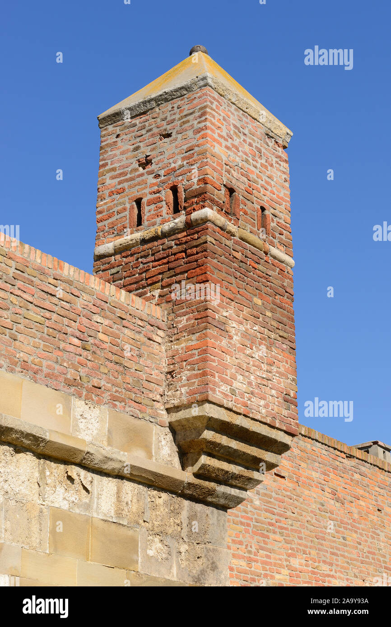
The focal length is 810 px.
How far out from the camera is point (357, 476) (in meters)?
12.4

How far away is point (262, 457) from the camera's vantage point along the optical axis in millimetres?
7723

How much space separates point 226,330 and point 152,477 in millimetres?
1476

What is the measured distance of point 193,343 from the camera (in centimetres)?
723

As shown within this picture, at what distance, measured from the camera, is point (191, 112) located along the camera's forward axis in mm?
8047

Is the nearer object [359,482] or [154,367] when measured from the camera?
[154,367]

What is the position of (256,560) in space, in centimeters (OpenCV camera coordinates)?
(74, 298, 978)

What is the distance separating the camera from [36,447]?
19.6ft

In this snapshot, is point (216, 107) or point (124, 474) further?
point (216, 107)

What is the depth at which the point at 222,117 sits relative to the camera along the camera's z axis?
26.6 ft

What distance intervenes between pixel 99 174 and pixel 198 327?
233 centimetres

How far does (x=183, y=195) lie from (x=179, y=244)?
506 mm

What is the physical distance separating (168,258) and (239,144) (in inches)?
57.5

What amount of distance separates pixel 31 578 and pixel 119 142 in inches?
183

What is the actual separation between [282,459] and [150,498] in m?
4.26

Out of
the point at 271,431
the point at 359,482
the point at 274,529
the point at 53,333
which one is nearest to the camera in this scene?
the point at 53,333

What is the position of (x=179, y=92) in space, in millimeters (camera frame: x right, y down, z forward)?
(-163, -2242, 8227)

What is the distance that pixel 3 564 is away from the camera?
5.54 metres

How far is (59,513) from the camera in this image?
609cm

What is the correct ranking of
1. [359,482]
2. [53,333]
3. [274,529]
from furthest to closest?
[359,482]
[274,529]
[53,333]

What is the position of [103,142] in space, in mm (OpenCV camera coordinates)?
(-988, -1834, 8680)

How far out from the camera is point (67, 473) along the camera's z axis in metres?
6.24

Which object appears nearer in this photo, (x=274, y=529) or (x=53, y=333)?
(x=53, y=333)
